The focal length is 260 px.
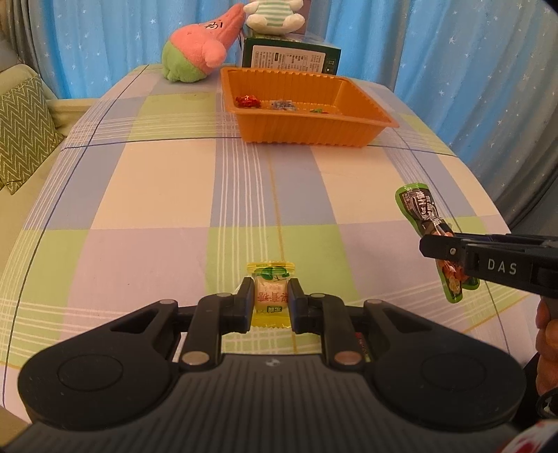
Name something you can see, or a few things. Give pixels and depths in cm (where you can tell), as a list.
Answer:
- red candy [247, 101]: 45.0 cm
- yellow-wrapped candy [271, 296]: 14.4 cm
- orange tray [362, 105]: 44.1 cm
- zigzag cushion [24, 132]
- green box [291, 58]: 45.9 cm
- pale wrapped candy [283, 105]

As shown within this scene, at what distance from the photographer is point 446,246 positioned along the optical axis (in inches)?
6.56

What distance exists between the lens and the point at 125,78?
53.7 cm

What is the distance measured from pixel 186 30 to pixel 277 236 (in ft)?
1.729

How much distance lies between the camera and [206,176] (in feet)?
1.085

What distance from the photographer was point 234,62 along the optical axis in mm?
671

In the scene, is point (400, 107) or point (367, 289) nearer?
point (367, 289)

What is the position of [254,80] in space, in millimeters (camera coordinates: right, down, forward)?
(-34, -275, 458)

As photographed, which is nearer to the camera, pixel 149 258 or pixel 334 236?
pixel 149 258

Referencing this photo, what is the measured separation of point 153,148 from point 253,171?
160 mm

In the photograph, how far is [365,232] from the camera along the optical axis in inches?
12.02

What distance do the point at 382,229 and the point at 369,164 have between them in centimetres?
13.6

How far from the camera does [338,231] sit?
302 millimetres

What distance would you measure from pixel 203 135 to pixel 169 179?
0.364 ft

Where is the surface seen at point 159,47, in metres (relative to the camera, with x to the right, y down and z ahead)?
(-0.415, -0.638, 0.738)

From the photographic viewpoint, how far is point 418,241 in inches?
12.08

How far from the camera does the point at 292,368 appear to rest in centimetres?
5.7

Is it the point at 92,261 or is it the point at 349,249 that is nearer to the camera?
the point at 92,261
